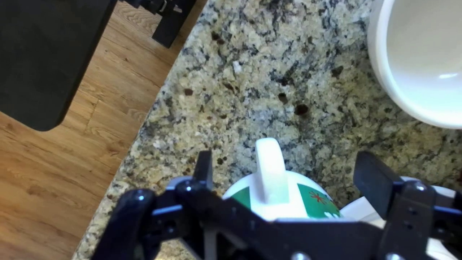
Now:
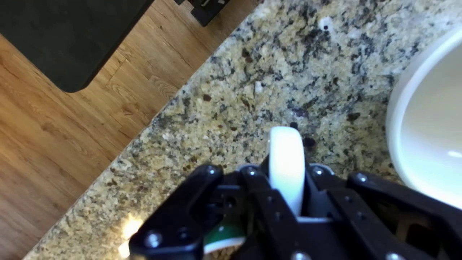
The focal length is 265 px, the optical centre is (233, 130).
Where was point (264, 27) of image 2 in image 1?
[226, 5]
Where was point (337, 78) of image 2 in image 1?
[311, 37]
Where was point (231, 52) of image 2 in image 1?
[200, 38]
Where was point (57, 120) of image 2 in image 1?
[42, 179]
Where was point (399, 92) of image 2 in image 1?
[375, 23]
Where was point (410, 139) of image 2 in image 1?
[397, 75]
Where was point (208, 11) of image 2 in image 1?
[168, 32]
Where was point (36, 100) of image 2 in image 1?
[15, 165]
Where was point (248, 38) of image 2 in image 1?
[214, 20]
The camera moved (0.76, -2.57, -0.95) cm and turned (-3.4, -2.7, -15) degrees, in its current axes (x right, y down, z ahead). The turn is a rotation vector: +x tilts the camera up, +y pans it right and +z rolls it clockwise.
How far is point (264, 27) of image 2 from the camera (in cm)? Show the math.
In image 1: (226, 5)
Lens distortion: small
With the camera's turn undone = (226, 5) rotated by (3.4, 2.7, 15) degrees = (274, -11)
Shift in y = -11 − 27 = -38 px
Pixels from centre = -11 − 130 = -141 px
Depth = (focal length × move down − pixels from centre × move ahead) / shift = (265 × (-2.57) − (-141) × (-0.95)) / (-38) = (-681.05 − 133.95) / (-38) = -815 / (-38) = 21.4 cm
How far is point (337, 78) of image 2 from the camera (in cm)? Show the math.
In image 1: (311, 37)
Lens distortion: small
With the camera's turn undone = (311, 37) rotated by (3.4, 2.7, 15) degrees = (351, 43)
Shift in y = 43 − 78 = -35 px
Pixels from centre = 43 − 130 = -87 px
Depth = (focal length × move down − pixels from centre × move ahead) / shift = (265 × (-2.57) − (-87) × (-0.95)) / (-35) = (-681.05 − 82.65) / (-35) = -763.7 / (-35) = 21.8 cm
